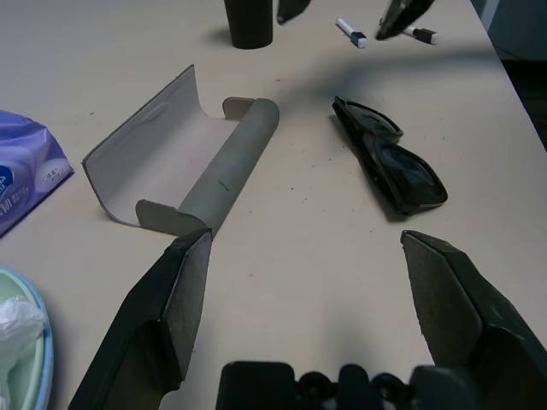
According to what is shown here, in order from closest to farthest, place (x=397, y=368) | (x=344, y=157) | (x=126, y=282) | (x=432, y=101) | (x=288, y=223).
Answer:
(x=397, y=368) → (x=126, y=282) → (x=288, y=223) → (x=344, y=157) → (x=432, y=101)

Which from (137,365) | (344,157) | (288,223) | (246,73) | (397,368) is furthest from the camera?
(246,73)

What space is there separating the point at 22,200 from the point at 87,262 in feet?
0.26

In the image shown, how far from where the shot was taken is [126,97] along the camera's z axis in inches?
14.87

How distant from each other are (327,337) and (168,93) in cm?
21.6

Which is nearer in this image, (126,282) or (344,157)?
(126,282)

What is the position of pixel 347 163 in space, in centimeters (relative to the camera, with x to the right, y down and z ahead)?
(5.6, -3.4, 26.3)

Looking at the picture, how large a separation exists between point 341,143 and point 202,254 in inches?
8.05

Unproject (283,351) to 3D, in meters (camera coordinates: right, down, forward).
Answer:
(0.004, 0.070, 0.161)

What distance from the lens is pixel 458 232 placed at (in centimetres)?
20.5

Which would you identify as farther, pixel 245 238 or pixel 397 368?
pixel 245 238

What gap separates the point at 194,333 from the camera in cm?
9.5

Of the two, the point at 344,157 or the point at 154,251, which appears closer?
the point at 154,251

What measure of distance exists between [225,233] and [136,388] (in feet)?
0.50

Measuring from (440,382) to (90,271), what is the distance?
0.21m

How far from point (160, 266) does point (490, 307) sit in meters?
0.08

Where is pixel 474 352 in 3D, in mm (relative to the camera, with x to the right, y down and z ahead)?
(45, 33, 75)

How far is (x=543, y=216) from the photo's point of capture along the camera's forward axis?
20.9cm

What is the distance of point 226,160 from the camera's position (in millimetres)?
235

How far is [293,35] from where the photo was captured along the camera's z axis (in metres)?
0.49

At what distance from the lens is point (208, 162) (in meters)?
0.27

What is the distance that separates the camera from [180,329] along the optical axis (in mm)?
85

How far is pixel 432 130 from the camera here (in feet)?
0.94
